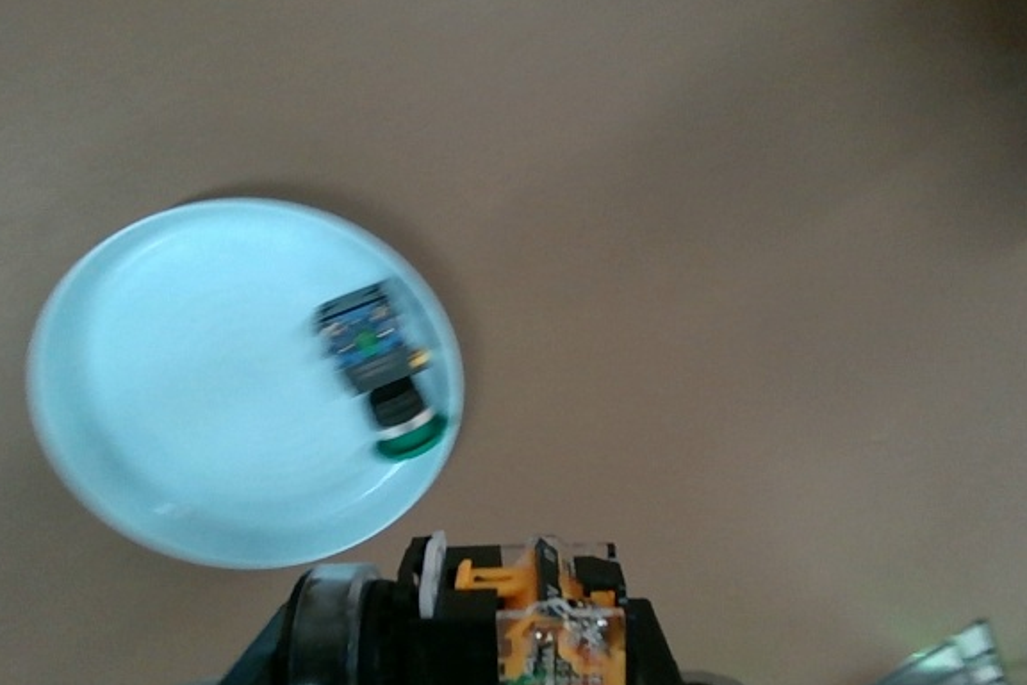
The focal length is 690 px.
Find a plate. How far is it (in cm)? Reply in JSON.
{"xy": [150, 395], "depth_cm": 32.1}
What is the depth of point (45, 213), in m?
0.287
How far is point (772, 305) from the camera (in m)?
0.369
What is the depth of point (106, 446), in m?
0.323
